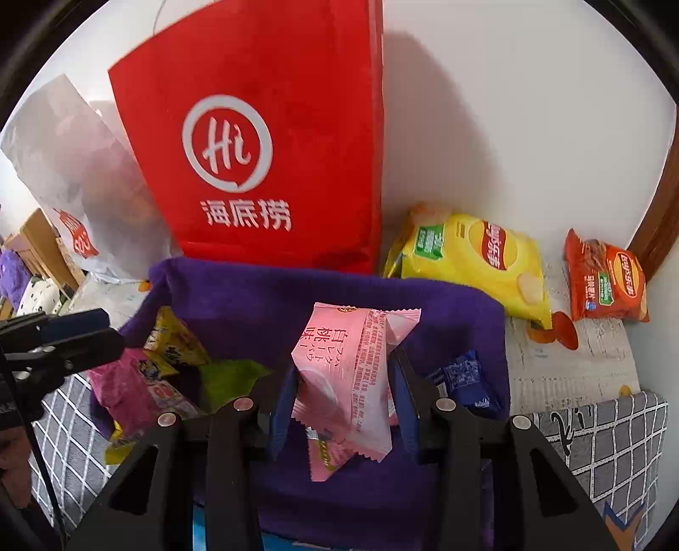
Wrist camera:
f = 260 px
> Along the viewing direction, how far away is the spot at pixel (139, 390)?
Approximately 5.3 inches.
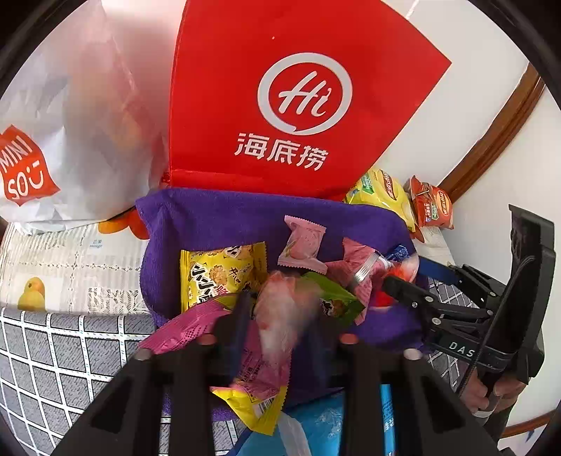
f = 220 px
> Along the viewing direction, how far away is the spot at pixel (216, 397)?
Approximately 4.8 inches.
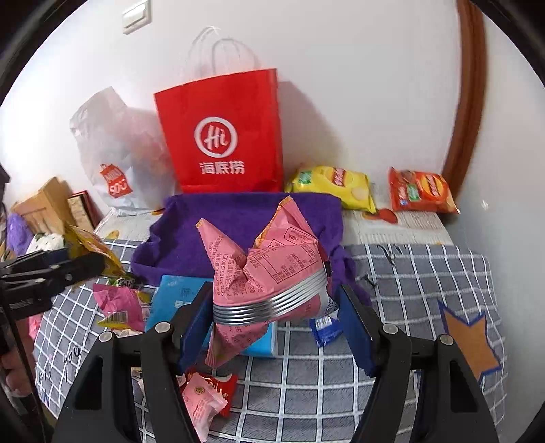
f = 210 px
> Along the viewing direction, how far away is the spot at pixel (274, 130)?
Approximately 13.0 inches.
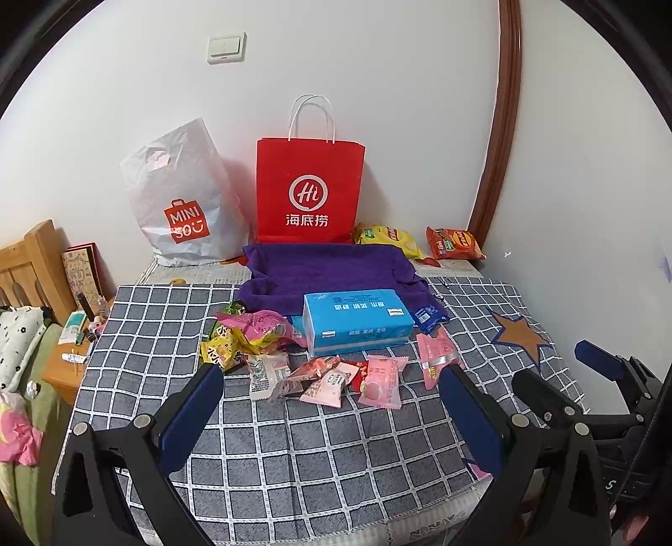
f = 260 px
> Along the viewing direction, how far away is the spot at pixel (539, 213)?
Approximately 20.7 inches.
